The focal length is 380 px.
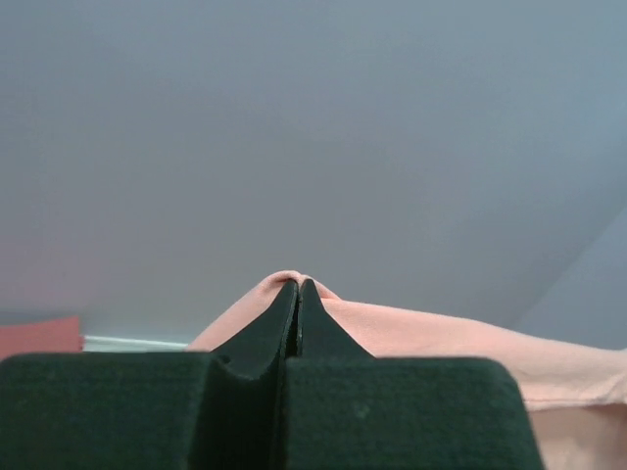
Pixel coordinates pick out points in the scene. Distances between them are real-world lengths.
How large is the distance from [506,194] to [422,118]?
251 millimetres

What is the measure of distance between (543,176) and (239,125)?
1.812ft

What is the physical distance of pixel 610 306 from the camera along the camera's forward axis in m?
0.780

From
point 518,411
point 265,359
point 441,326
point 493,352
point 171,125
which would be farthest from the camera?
point 171,125

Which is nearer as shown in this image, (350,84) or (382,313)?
(382,313)

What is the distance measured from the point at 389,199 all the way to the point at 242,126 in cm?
27.3

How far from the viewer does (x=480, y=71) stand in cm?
55.4

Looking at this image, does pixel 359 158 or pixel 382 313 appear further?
pixel 359 158

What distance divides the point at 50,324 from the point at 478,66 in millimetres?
762

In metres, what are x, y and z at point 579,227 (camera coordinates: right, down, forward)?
(0.558, -0.025, 0.805)

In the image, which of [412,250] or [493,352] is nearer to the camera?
[493,352]

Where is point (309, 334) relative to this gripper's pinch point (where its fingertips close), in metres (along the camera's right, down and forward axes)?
(0.005, 0.004, -0.059)

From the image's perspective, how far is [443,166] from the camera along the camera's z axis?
2.093 ft

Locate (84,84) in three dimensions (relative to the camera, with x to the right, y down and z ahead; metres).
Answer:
(-0.274, -0.184, 0.449)

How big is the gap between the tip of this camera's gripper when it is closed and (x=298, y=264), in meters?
0.540

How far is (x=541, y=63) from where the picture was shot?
56.6cm

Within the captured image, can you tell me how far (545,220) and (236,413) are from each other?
2.836 feet

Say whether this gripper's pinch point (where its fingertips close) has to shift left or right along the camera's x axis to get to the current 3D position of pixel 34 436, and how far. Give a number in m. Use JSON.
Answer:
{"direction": "left", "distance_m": 0.016}

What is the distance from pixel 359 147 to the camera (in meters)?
0.582

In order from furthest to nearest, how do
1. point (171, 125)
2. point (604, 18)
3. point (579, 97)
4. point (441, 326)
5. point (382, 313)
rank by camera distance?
1. point (579, 97)
2. point (604, 18)
3. point (171, 125)
4. point (441, 326)
5. point (382, 313)

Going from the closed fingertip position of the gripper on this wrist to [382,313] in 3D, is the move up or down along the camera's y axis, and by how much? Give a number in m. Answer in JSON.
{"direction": "down", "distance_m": 0.021}

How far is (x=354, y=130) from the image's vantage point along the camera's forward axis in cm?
56.4

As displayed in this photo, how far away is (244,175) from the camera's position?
1.856 ft

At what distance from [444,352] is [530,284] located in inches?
30.40

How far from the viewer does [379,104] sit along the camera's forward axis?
549 millimetres

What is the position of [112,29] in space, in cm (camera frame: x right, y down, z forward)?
(-22.8, -23.5, 42.5)

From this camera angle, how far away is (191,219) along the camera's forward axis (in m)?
0.586
